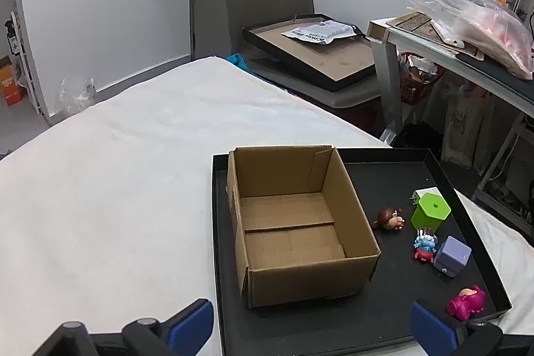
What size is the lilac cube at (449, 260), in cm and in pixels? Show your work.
True size ≈ 5.5 cm
Edge pixels: (441, 273), (462, 242)
Size in pixels = sqrt((462 - 441)^2 + (273 - 242)^2) = 37 px
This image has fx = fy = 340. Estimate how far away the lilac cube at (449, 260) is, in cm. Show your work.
Depth = focal length * true size / size in pixels = 340 * 5.5 / 37 = 50.5 cm
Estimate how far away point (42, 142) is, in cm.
57.2
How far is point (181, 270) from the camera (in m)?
0.435
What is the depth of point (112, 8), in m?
1.179
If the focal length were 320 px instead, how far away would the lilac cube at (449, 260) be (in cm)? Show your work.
Depth = focal length * true size / size in pixels = 320 * 5.5 / 37 = 47.6 cm
